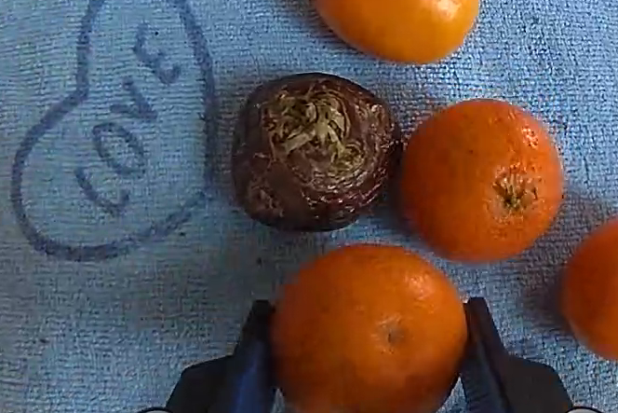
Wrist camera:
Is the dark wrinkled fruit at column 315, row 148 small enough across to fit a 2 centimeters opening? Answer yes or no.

No.

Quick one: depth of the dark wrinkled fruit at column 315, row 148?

5.0 inches.

